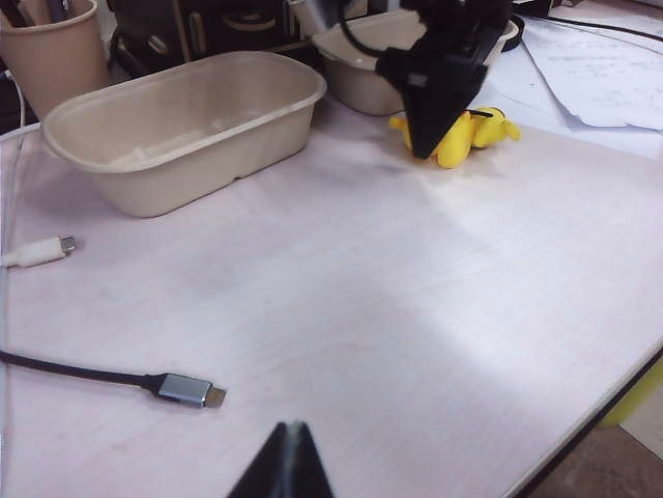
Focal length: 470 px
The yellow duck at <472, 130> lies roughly 29 cm from the fingertips.
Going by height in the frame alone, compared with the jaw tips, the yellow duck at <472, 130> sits higher.
